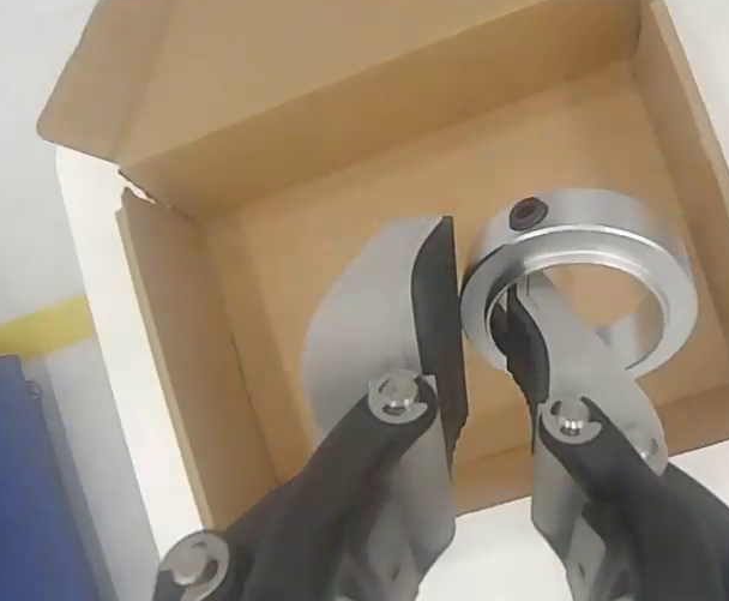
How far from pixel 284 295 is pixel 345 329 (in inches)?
11.15

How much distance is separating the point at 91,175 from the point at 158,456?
205 mm

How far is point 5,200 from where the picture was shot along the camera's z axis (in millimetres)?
1508

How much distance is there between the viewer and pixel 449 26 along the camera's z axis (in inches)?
11.43

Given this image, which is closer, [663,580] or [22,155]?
[663,580]

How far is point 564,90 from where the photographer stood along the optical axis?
0.324 metres

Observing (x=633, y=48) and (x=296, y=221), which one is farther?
(x=296, y=221)

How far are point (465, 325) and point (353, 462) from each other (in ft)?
0.178

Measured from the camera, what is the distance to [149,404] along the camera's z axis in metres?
0.434

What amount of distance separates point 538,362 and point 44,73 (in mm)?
1657

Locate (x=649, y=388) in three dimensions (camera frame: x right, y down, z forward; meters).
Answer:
(0.163, 0.052, 0.309)

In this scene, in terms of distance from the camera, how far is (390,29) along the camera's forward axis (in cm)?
31.1

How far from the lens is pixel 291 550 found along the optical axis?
7.7 centimetres

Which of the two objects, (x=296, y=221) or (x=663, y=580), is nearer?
(x=663, y=580)

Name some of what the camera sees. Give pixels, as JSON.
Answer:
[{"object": "metal ring", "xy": [586, 221]}]

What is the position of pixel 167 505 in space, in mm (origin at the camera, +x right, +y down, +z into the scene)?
(-133, 140, 430)

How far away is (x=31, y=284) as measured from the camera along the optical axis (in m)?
1.475

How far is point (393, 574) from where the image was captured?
91mm
